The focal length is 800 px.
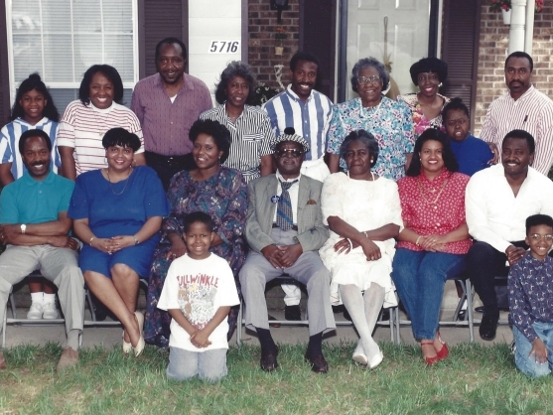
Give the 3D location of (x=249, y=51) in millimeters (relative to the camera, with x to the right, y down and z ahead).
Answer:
(-278, -1625, 8322)

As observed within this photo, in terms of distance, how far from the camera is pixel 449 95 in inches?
340

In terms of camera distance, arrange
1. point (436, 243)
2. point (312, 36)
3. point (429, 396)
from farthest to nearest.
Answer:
point (312, 36), point (436, 243), point (429, 396)

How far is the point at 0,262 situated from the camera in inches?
199

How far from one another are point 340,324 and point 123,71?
10.0ft

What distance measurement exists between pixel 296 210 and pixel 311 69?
1.05 metres

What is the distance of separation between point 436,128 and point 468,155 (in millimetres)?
321

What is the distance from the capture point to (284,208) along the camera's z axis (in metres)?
5.29

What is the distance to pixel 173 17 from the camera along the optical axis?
6.63 m

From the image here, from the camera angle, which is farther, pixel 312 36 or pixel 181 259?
pixel 312 36

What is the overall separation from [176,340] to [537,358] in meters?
2.07

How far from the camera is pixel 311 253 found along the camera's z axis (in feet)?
17.0

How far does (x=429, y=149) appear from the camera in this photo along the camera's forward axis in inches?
203

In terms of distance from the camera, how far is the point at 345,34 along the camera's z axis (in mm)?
8683

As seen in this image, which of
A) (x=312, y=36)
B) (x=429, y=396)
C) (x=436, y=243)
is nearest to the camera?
(x=429, y=396)

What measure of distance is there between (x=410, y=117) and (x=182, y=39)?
2.16 meters

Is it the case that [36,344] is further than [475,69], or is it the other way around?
[475,69]

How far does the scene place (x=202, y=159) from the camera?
509 cm

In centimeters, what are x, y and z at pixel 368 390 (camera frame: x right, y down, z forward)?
(50, 99, 433)

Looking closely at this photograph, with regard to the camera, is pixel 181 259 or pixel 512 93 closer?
pixel 181 259

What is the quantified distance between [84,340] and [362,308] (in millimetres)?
1871

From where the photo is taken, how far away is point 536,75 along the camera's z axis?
9.02 metres

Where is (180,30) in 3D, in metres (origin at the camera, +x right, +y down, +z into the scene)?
(-0.80, -1.47, 6.65)
